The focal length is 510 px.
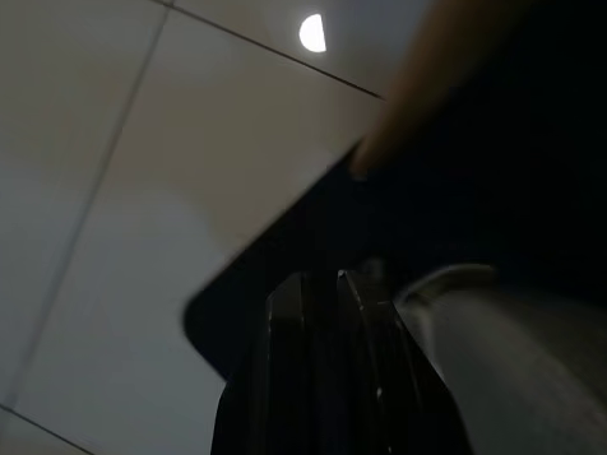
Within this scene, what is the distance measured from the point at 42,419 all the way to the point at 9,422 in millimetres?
45

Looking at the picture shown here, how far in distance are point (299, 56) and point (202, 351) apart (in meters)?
0.381

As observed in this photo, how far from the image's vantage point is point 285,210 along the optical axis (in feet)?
2.028

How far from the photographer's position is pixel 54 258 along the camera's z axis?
0.660 metres

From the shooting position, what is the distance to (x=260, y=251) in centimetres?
62.0

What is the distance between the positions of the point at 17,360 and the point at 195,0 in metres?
0.526

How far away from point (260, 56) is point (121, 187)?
0.241 metres

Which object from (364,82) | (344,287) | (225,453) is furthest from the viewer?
(364,82)

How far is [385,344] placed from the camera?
0.078 m

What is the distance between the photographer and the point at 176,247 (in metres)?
0.644

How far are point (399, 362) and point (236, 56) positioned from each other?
23.47 inches

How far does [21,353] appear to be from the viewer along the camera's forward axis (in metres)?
0.673

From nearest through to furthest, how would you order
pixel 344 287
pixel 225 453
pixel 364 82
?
pixel 225 453 < pixel 344 287 < pixel 364 82

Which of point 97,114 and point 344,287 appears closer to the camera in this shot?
point 344,287

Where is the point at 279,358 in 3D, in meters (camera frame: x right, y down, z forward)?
(-0.004, 0.020, 0.078)

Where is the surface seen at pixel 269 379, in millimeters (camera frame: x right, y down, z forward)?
(-5, 22, 74)

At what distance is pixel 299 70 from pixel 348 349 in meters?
0.571

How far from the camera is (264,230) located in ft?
2.039

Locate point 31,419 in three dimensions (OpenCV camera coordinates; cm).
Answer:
(-36.6, 25.9, 66.7)

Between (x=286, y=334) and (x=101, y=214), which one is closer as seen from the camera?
(x=286, y=334)

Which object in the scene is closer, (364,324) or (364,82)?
(364,324)

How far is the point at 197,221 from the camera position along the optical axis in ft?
2.099

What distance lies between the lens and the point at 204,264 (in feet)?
2.081
